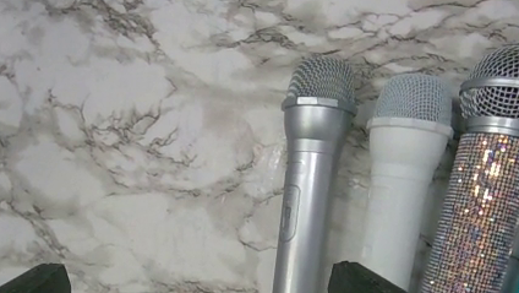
The gripper needs to line up with the glitter microphone located at (512, 93); what side-to-side move does that take? In cm, please. A rough figure will do. Return JSON. Count left as positive.
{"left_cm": -16}
How much farther forward along the tool axis is the glitter microphone located at (512, 93) than the fingertips? In cm, please. A rough figure will do. Return JSON.
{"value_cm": 13}
